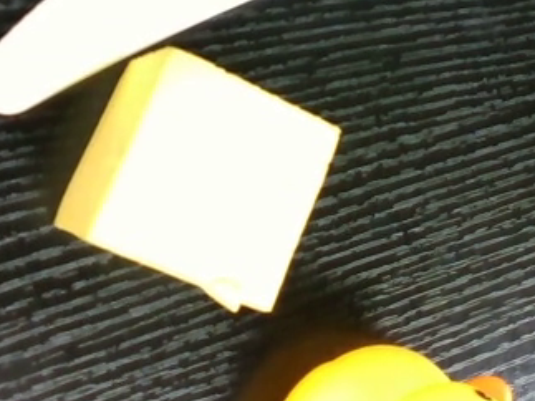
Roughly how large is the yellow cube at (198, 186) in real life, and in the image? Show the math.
Actual size ≈ 3.5 cm
Endpoints: (159, 268), (248, 83)
Apparent size = √((248 - 159)² + (268 - 83)²) = 205 px
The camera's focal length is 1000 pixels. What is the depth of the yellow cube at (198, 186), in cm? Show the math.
Depth = focal length · actual size / apparent size = 1000 · 3.5 / 205 = 17.1 cm
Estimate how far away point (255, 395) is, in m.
0.209
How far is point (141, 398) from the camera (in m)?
0.199
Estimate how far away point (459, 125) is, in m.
0.234
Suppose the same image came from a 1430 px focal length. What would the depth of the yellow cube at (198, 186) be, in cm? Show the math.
Depth = focal length · actual size / apparent size = 1430 · 3.5 / 205 = 24.4 cm
